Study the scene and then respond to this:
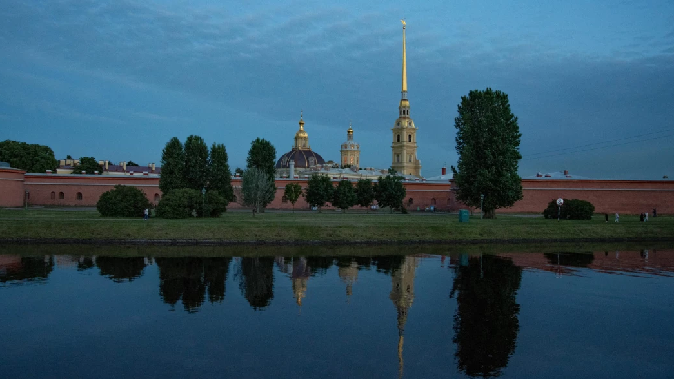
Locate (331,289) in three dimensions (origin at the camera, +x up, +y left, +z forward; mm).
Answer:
(-2936, 156, 16349)

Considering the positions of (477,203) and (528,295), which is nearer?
(528,295)

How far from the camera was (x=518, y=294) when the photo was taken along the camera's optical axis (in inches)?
634

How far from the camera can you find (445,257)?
965 inches

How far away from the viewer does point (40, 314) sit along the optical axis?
12.6m

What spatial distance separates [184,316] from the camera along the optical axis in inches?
498

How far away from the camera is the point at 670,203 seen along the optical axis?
51.2 meters

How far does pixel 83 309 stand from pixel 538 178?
157 ft

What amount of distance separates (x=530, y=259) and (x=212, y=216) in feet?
72.0

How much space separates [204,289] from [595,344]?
33.1ft

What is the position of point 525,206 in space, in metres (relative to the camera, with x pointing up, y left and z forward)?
(-1.62, -17.81, 53.10)

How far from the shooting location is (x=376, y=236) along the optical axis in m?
30.9

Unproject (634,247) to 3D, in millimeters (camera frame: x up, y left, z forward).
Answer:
(-3132, -16100, 30551)

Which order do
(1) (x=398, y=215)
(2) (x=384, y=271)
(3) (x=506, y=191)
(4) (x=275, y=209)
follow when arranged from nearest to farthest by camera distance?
(2) (x=384, y=271), (3) (x=506, y=191), (1) (x=398, y=215), (4) (x=275, y=209)

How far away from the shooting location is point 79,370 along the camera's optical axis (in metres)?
9.10

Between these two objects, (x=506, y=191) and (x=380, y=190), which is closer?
(x=506, y=191)

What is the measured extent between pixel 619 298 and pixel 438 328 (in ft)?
22.1

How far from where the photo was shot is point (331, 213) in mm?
51339

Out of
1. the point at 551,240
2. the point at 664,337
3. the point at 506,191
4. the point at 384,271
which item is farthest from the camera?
the point at 506,191

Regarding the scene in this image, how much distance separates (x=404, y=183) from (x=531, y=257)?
36.8 m

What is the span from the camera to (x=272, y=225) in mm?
31263

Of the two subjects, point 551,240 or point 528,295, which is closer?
point 528,295

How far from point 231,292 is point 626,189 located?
153 feet
